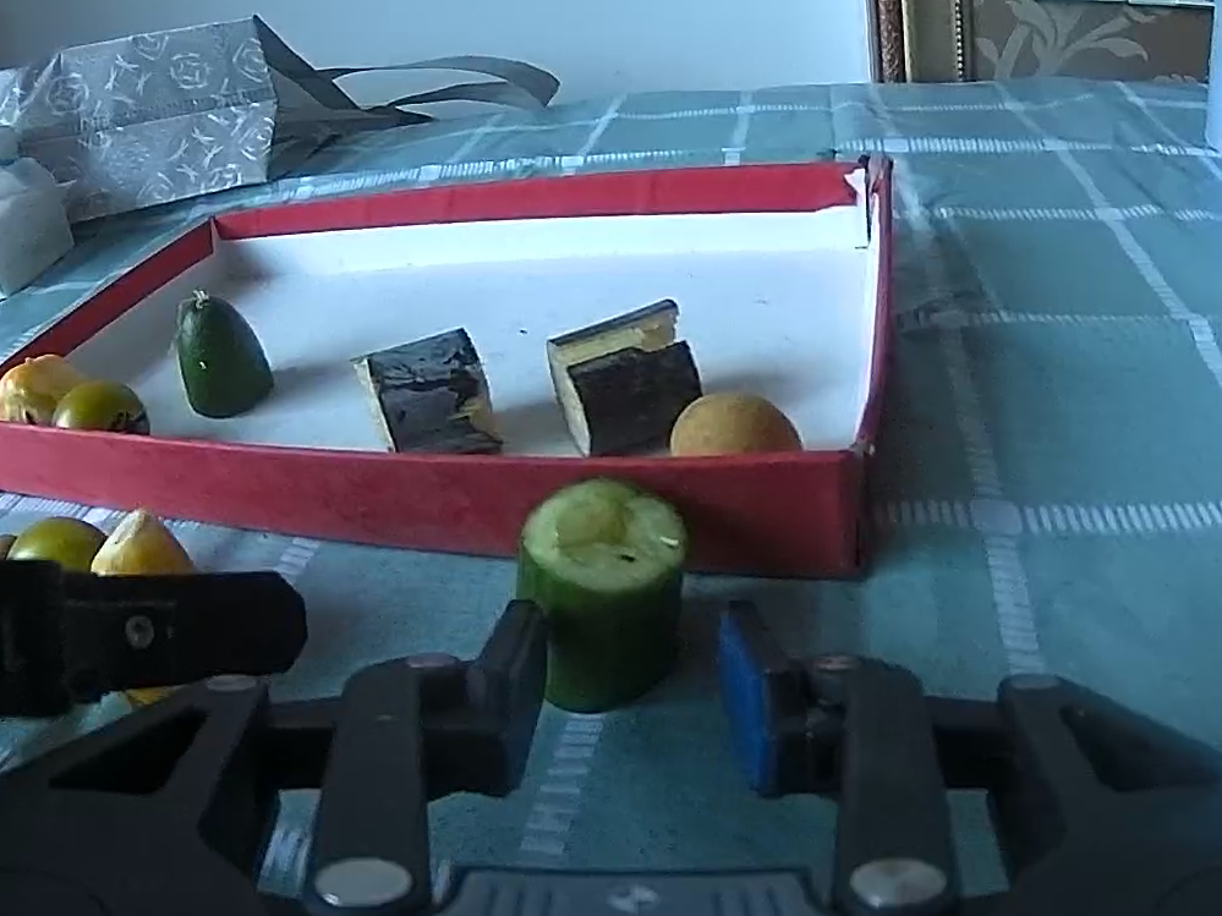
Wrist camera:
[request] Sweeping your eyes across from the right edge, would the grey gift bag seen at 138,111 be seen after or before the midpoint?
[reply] After
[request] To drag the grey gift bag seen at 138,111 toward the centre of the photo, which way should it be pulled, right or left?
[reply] Right
